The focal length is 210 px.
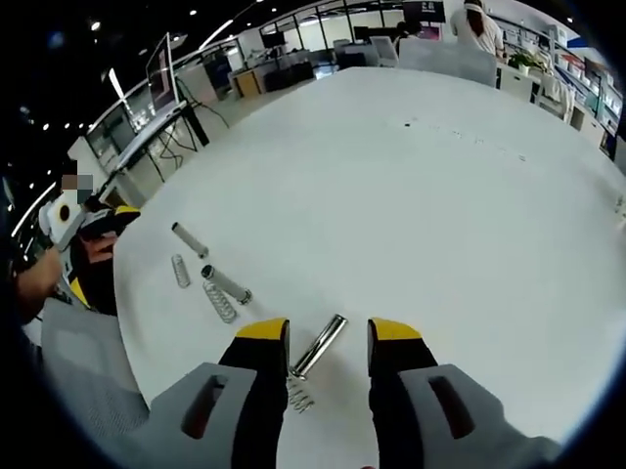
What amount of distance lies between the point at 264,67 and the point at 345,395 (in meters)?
5.381

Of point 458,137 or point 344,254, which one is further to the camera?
point 458,137

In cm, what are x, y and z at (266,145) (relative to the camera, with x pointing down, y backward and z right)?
(-16.8, -36.9, -10.7)

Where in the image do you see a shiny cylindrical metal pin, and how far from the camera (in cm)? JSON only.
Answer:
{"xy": [320, 344], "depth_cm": 14.1}

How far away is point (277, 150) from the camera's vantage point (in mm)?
341

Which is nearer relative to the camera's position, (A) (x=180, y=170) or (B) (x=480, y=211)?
(B) (x=480, y=211)

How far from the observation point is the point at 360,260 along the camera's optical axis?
0.584 feet

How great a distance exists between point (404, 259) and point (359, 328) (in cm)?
7.0

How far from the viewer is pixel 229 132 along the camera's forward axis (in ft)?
1.651

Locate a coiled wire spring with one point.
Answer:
(301, 392)

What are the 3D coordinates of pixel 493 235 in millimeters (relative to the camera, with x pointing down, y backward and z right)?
(4, -153, 171)

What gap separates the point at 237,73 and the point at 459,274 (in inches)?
216.04

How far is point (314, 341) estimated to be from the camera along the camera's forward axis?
0.144 metres

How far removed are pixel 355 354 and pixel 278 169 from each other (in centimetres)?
26.5

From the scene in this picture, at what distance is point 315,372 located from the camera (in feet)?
0.422

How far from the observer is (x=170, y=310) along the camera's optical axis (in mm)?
190

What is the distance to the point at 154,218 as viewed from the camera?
1.103ft

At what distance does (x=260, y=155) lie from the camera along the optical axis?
345 millimetres
